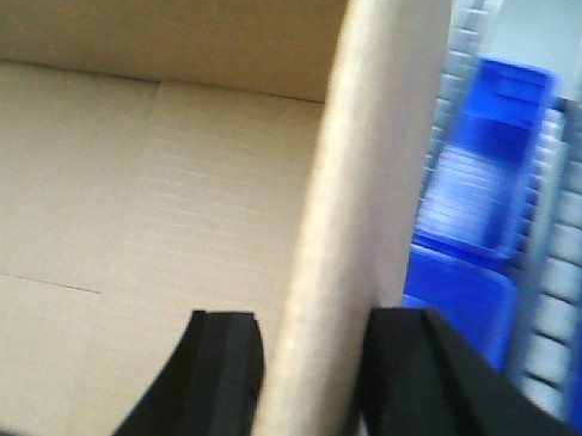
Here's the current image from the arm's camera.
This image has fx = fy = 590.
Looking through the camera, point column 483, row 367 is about 8.8 cm away.
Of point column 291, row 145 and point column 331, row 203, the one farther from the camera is point column 291, row 145.
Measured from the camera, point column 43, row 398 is 31.6 cm away.
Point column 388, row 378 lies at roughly 9.0 cm from the camera.
